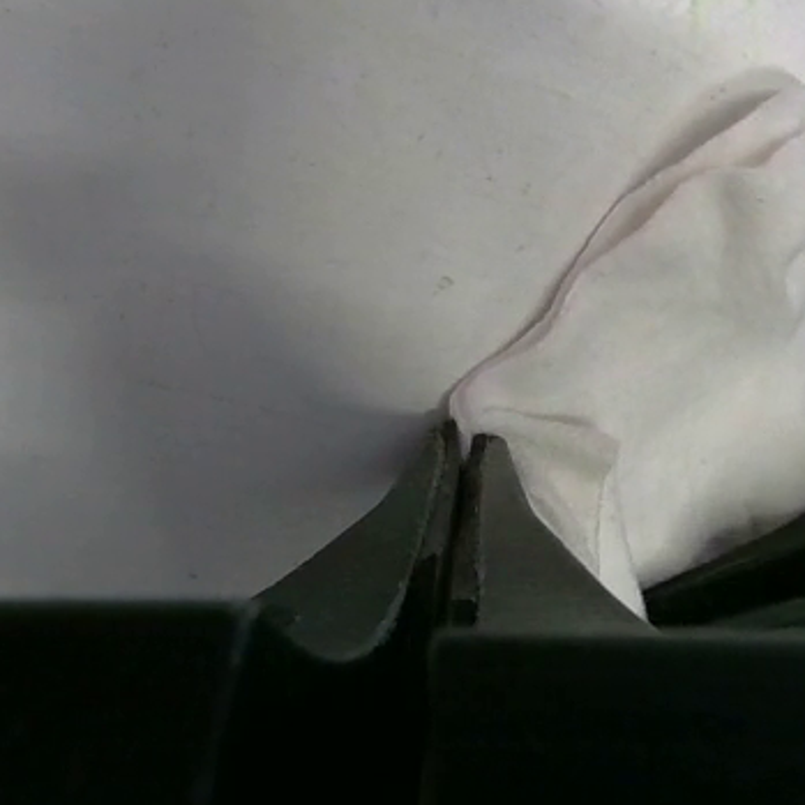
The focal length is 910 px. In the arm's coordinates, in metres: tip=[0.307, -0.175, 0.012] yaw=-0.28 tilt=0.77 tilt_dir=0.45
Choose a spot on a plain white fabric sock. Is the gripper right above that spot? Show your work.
Plain white fabric sock: pixel (776, 312)
Where the gripper would land: (454, 443)
Error right in the image ≈ 0.074 m
Error up in the image ≈ 0.010 m
Image right, in the arm's axes = (cos(yaw), sin(yaw)) = (cos(-0.28), sin(-0.28)) = (0.961, -0.276)
Image up, in the arm's axes = (-sin(yaw), cos(yaw)) = (0.276, 0.961)
Move = error right * image right + error up * image up = 0.074 * (0.961, -0.276) + 0.010 * (0.276, 0.961) = (0.074, -0.011) m
New position = tip + move = (0.307, -0.175) + (0.074, -0.011) = (0.381, -0.186) m
Length of the move = sqrt(0.074^2 + (-0.011)^2) = 0.075 m
Lined up (within 0.02 m)? 0.075 >= 0.02, so no
